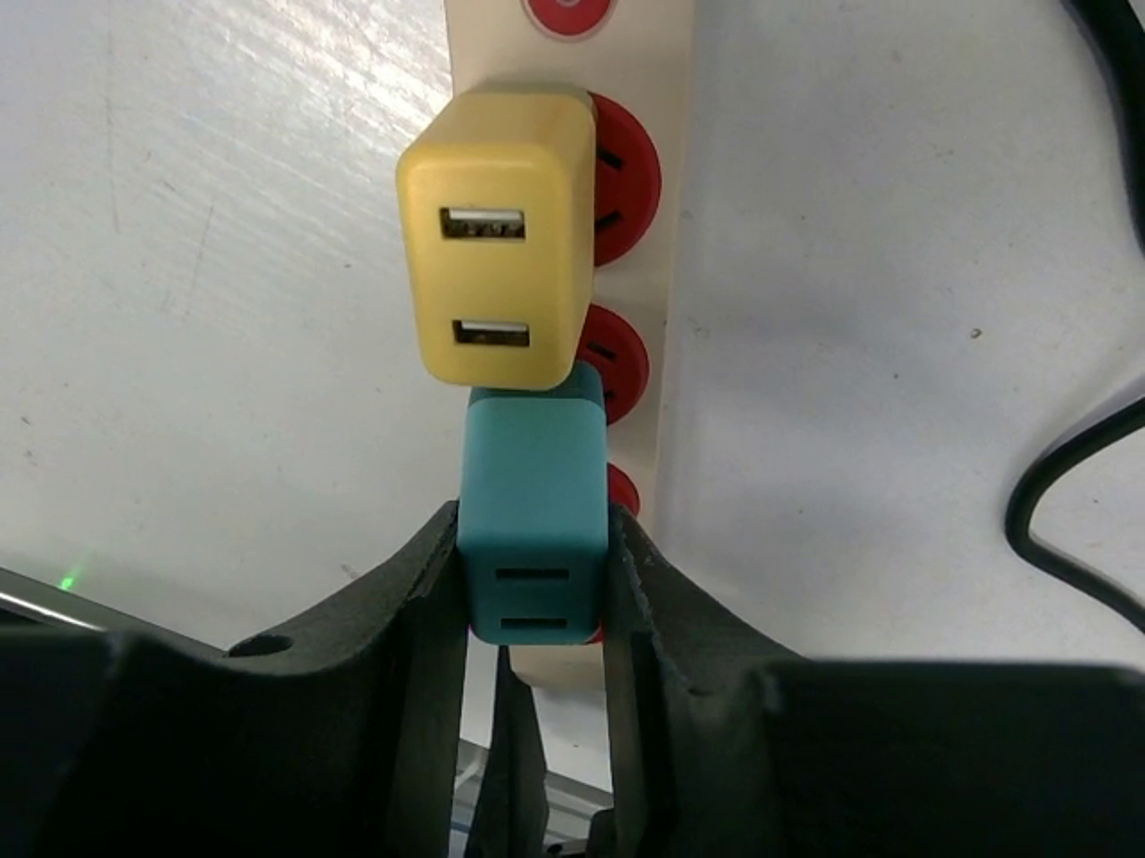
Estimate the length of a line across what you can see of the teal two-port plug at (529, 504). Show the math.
Real size ≈ 2.5 cm
Edges: (460, 504), (607, 504)
Apparent size = 607 - 460 = 147 px
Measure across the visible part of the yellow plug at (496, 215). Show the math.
Real size ≈ 5.0 cm
Edges: (496, 90), (496, 386)
Apparent size = 386 - 90 = 296 px
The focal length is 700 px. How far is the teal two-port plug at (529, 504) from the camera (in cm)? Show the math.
Depth = focal length * real size / apparent size = 700 * 2.5 / 147 = 11.9 cm
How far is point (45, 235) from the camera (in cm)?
18.9
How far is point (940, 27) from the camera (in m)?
0.147
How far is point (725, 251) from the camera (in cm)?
18.0
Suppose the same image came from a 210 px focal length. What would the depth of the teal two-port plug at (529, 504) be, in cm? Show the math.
Depth = focal length * real size / apparent size = 210 * 2.5 / 147 = 3.6 cm
